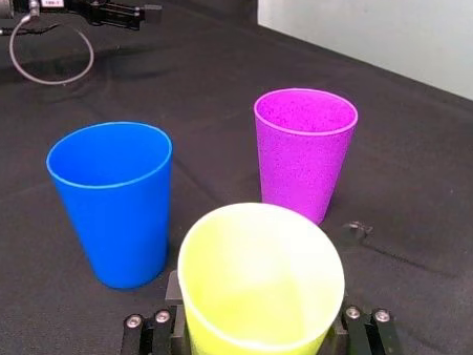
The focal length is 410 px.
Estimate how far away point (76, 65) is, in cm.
53.6
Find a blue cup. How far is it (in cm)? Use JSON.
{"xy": [112, 200], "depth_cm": 19.1}
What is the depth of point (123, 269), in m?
0.226
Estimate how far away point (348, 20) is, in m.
0.870
